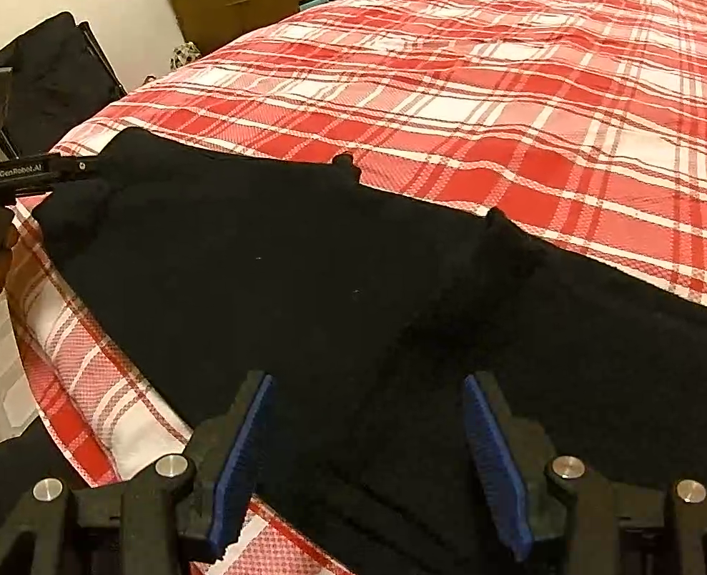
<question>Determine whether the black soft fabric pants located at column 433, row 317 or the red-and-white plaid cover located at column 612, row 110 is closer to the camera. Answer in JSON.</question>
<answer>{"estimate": "black soft fabric pants"}</answer>
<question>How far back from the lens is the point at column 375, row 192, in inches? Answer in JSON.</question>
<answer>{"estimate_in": 9.0}</answer>
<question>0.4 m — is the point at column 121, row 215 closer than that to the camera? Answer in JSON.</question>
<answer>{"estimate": true}</answer>
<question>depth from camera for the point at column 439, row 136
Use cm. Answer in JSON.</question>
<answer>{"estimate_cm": 29.6}</answer>
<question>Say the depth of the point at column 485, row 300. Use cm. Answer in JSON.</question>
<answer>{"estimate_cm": 17.4}</answer>
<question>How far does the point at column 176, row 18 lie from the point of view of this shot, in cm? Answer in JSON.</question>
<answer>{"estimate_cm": 172.9}</answer>
